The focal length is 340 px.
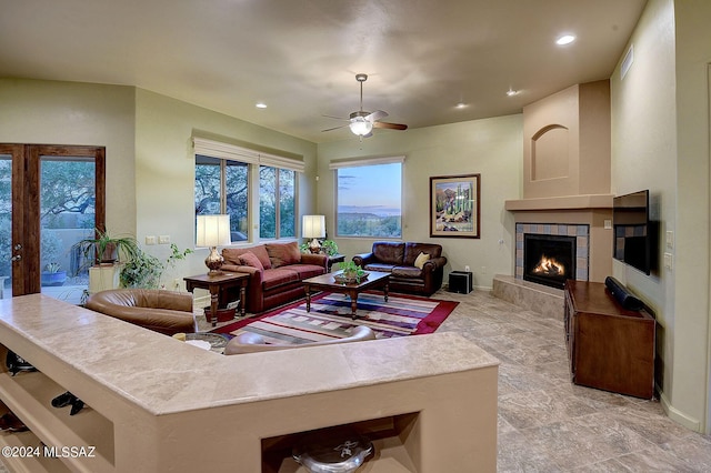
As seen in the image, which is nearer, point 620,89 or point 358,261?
point 620,89

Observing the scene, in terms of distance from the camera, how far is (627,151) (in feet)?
12.1

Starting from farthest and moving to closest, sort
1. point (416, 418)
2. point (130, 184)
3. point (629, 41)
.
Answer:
point (130, 184) → point (629, 41) → point (416, 418)

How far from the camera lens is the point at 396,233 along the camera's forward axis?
734cm

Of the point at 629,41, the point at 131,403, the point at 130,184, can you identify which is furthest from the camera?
the point at 130,184

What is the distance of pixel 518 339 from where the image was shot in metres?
3.84

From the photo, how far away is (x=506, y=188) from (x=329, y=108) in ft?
11.1

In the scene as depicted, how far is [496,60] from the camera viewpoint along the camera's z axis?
12.7 feet

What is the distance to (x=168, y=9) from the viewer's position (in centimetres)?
290

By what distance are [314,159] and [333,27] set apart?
4945 millimetres

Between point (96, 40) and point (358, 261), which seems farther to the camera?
point (358, 261)

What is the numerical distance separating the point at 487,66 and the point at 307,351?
4.16 m

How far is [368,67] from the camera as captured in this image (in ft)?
13.2

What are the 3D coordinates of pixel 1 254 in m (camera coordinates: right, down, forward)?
(-4.49, 0.23, 4.33)

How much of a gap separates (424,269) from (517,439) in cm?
374

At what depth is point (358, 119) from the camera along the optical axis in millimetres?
4125

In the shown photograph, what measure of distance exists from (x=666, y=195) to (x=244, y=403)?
314 centimetres

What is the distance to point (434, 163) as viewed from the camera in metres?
6.77

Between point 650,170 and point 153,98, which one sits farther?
point 153,98

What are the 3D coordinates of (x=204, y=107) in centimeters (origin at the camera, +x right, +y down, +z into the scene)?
(-238, -205, 539)

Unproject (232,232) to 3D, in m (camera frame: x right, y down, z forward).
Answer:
(-2.24, -0.07, 6.22)

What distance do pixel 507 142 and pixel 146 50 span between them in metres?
5.46

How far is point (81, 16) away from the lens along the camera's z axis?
298 cm
